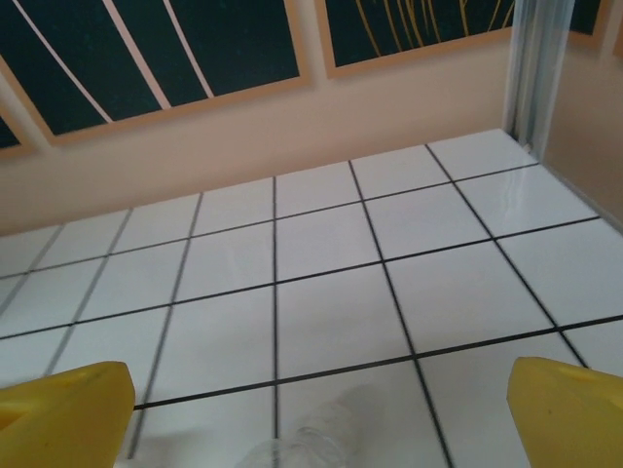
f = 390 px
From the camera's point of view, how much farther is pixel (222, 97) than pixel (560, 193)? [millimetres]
88 mm
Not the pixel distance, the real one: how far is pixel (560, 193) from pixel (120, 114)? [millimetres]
488 mm
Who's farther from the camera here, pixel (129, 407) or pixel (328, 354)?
Pixel (328, 354)
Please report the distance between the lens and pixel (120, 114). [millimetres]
456 mm
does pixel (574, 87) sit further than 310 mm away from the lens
Yes
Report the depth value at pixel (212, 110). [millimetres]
463 mm
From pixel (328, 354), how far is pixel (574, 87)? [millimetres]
394 mm
